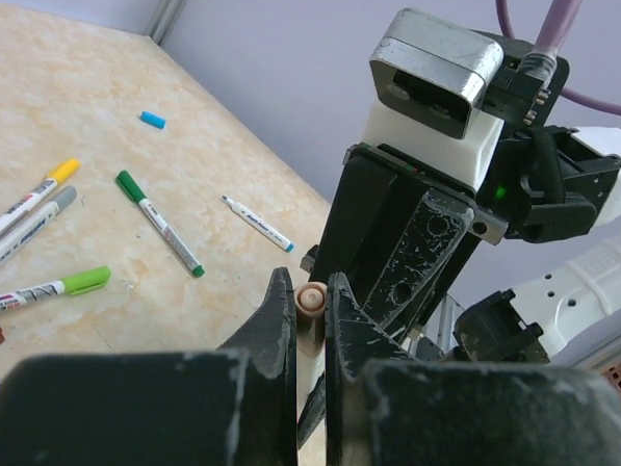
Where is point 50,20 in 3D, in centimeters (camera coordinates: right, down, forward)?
(-37.5, -30.7, 57.7)

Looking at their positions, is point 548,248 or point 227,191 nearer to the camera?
point 227,191

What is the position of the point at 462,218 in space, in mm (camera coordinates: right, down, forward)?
(60, -6, 160)

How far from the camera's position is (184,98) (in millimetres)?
677

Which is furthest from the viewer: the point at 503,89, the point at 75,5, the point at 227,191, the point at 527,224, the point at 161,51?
the point at 161,51

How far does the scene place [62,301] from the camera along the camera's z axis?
0.291m

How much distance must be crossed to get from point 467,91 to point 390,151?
51 mm

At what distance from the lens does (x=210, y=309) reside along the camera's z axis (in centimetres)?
37.6

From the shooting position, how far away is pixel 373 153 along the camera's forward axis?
0.178 metres

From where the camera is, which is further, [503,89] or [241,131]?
[241,131]

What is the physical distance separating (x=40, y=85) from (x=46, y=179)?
0.578 ft

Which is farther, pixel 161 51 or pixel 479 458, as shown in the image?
pixel 161 51

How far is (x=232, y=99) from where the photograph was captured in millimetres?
802

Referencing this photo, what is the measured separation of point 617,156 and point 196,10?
0.768 meters

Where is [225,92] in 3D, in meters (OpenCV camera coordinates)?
(-0.170, -0.280, 0.804)

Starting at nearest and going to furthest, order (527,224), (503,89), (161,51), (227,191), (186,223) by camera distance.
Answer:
(503,89)
(527,224)
(186,223)
(227,191)
(161,51)

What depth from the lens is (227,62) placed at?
786 millimetres

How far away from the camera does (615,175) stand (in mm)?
262

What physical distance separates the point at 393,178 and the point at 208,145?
49.1 cm

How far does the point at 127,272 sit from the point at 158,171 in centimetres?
17.3

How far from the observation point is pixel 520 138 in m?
0.241

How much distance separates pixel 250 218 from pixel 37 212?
0.795ft

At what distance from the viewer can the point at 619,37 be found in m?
0.573
